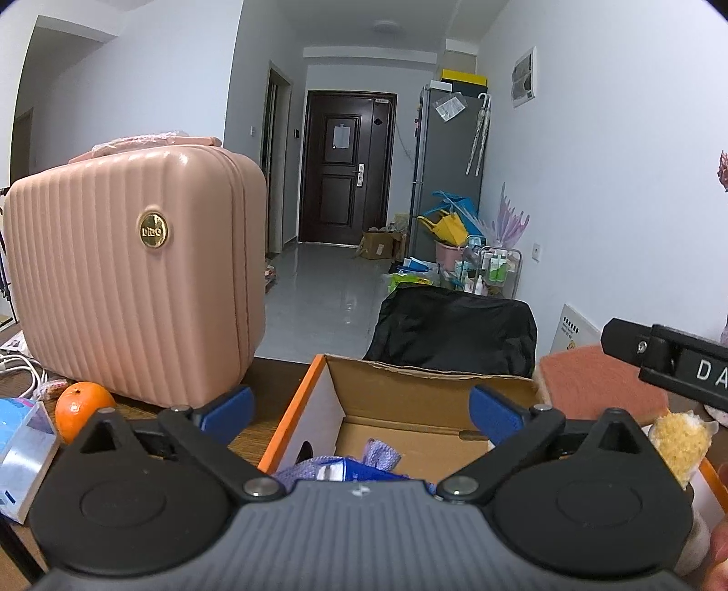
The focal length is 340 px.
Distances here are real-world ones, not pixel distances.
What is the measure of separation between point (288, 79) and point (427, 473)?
4.102 meters

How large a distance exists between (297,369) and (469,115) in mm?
2753

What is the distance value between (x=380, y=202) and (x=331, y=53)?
85.43 inches

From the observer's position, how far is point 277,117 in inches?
133.04

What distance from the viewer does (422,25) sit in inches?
102.90

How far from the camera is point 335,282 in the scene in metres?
3.234

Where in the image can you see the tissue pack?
(21, 455)

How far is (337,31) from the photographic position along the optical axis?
294.5cm

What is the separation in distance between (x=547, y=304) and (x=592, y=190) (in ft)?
1.880

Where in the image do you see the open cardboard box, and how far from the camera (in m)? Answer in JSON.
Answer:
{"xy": [410, 400], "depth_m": 0.292}

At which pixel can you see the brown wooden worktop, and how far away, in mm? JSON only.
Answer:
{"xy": [269, 387], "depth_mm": 348}

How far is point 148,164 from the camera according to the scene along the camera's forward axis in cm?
19.1

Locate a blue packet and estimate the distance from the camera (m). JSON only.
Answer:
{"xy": [360, 473], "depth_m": 0.145}

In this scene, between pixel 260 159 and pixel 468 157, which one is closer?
pixel 468 157

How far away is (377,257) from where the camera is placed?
4.074m

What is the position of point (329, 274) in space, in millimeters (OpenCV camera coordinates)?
(-340, -309, 3460)

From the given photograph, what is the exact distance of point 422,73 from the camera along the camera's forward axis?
12.137 feet

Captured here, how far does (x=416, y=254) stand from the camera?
290.0 centimetres

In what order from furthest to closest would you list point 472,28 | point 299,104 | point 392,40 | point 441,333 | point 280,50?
point 299,104
point 392,40
point 280,50
point 472,28
point 441,333

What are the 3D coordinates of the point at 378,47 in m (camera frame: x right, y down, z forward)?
(0.204, -3.223, 3.382)

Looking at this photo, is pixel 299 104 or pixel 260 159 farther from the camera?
pixel 299 104
